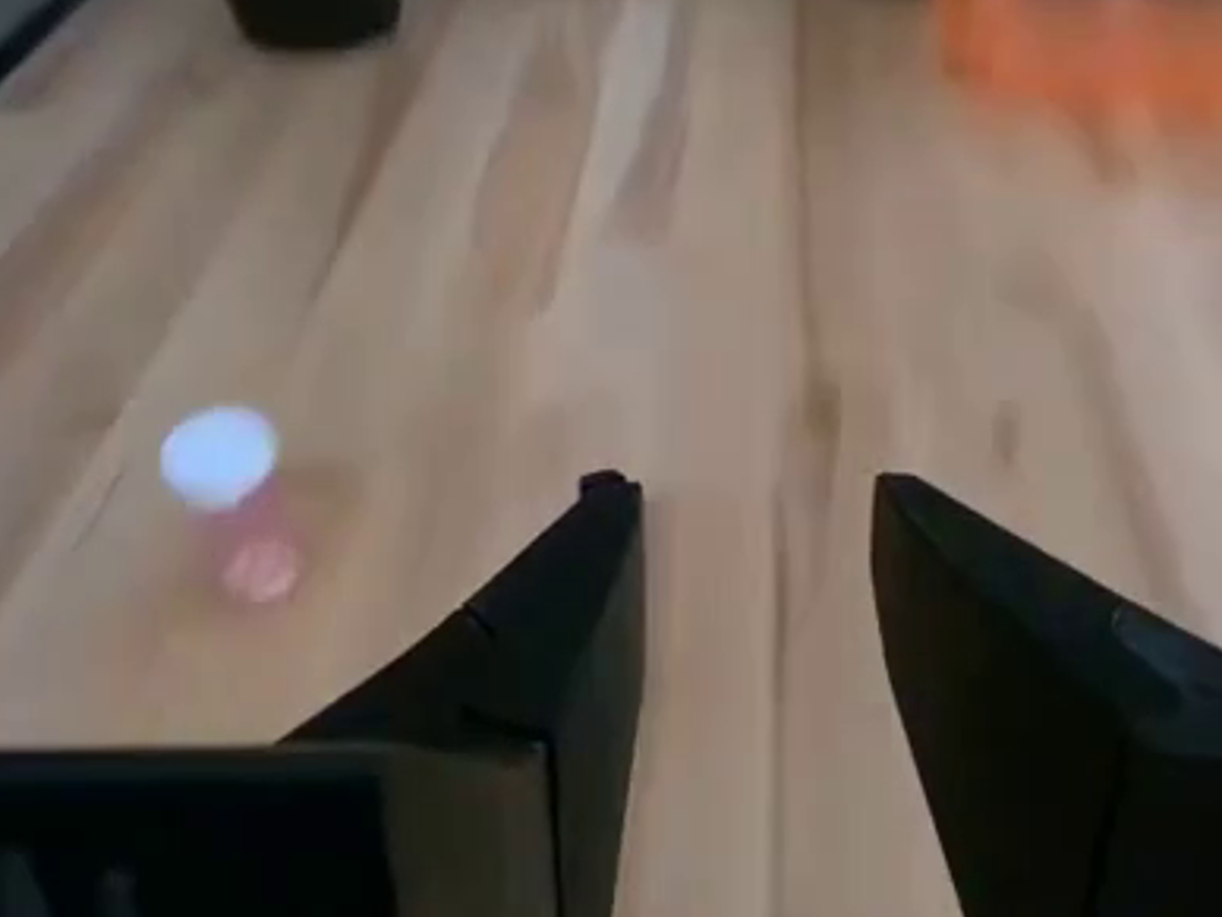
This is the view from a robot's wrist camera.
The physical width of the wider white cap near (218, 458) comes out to 27 millimetres.
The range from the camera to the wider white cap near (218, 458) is 255 millimetres.
